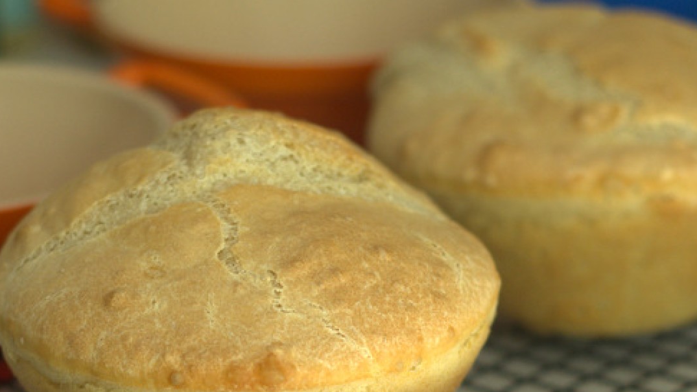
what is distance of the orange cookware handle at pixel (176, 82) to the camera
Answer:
616 millimetres
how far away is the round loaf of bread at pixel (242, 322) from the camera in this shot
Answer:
422 millimetres
